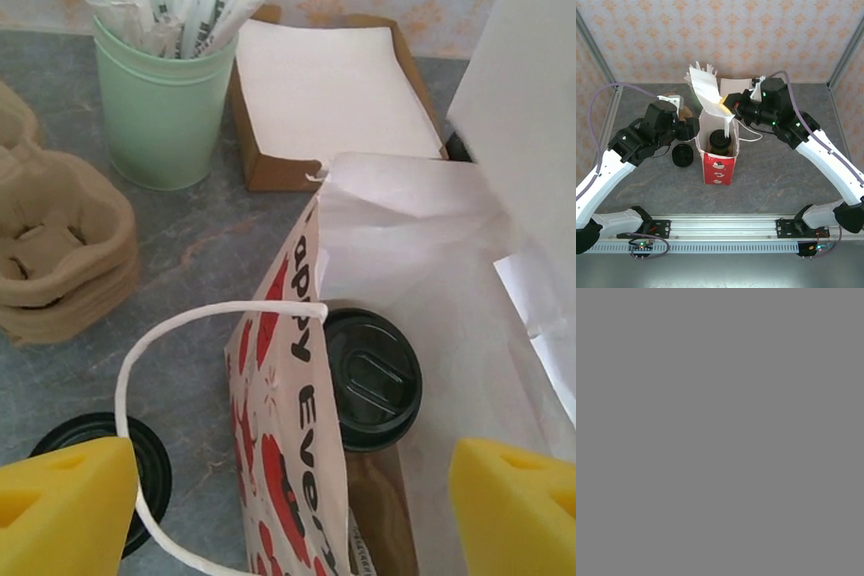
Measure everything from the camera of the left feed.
forward gap from the jaw tips along the tool axis to the round black lid located at [373, 376]:
0.171 meters.
the round black lid located at [373, 376] sideways correction:
Right by 0.049 meters.
